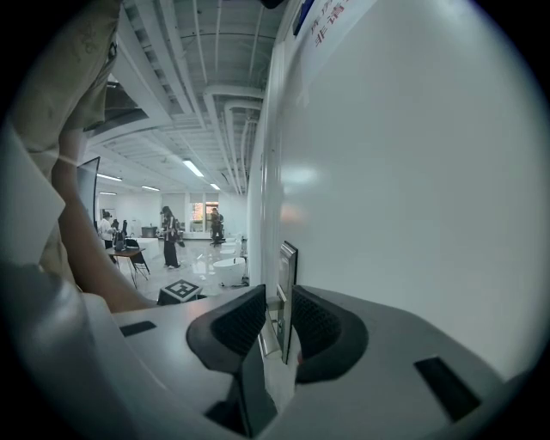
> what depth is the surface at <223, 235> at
~404.1 cm
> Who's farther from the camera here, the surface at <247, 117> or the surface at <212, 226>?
the surface at <212, 226>
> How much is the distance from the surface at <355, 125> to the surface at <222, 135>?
~188.3 cm
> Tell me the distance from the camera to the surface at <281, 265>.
~26.9 cm
